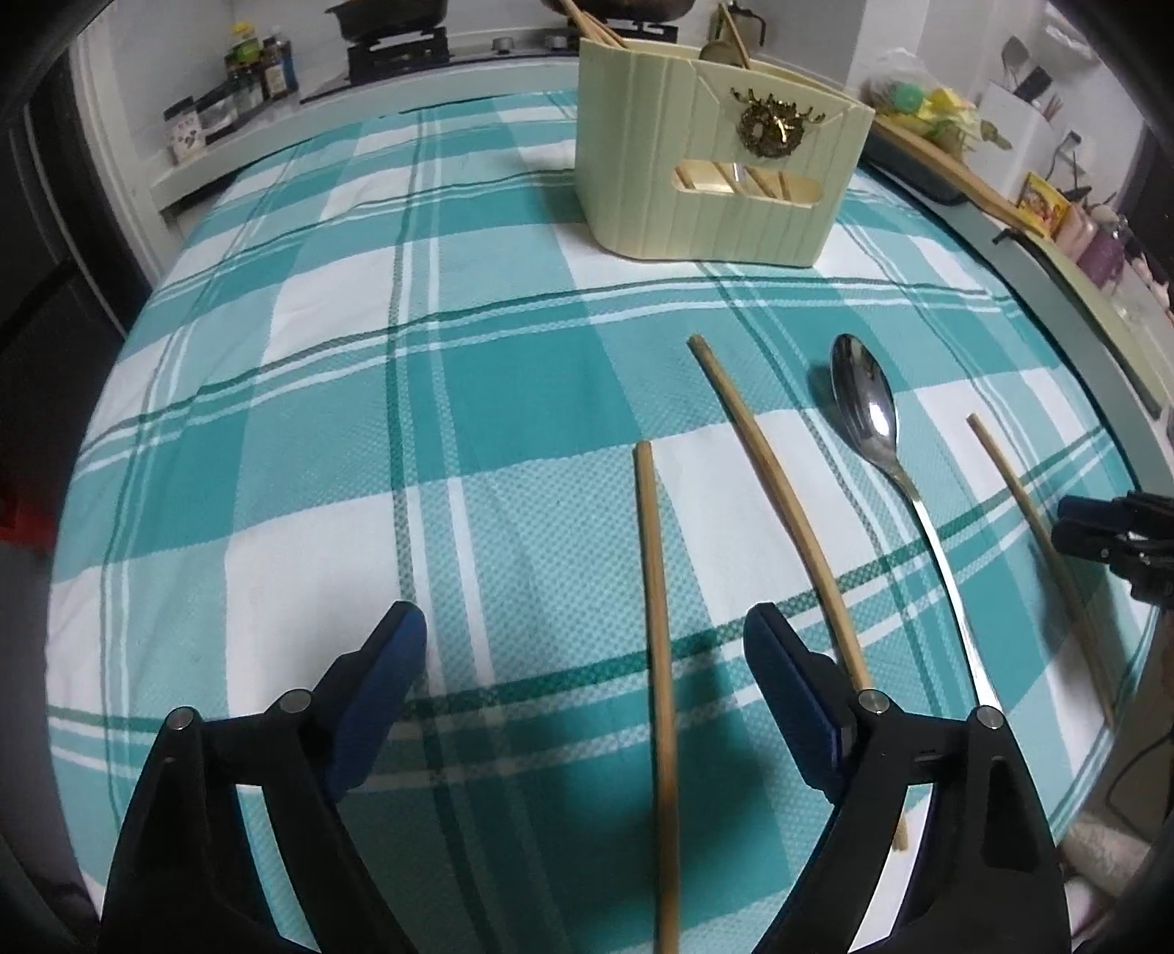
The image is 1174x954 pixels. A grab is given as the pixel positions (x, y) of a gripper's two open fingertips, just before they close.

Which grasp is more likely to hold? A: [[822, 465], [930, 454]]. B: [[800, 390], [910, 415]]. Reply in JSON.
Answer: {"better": "B", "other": "slips"}

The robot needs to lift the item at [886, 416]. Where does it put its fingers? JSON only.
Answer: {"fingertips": [[812, 402], [903, 409]]}

